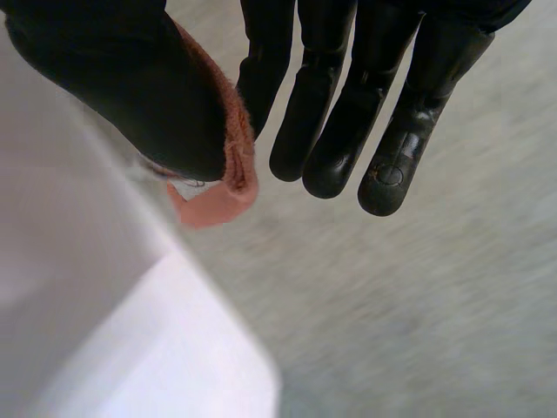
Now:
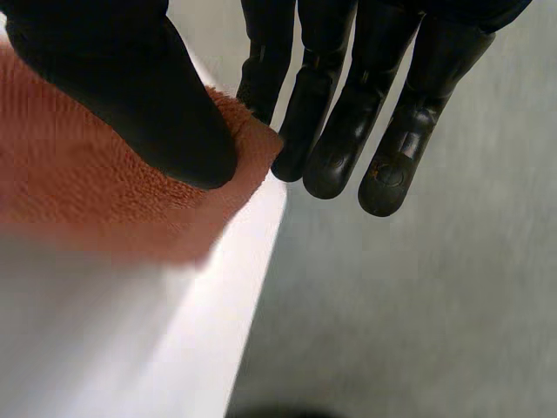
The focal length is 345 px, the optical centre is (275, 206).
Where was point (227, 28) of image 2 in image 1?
[220, 234]
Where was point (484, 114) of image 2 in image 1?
[456, 305]
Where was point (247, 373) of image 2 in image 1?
out of view
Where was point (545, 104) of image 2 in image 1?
[507, 297]
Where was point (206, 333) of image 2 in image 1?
out of view
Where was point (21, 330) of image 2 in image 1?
out of view
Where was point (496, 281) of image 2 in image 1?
out of view
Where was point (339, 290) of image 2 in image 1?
out of view
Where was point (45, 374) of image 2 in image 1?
out of view
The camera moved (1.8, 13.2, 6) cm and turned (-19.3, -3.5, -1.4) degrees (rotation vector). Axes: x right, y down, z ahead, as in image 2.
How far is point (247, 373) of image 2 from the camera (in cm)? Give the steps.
Match in image 1: out of view, so can't triangulate
Depth by eye ≈ 97.8 cm
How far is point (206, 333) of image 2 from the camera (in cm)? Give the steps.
Match in image 1: out of view, so can't triangulate
Depth by eye ≈ 30.3 cm
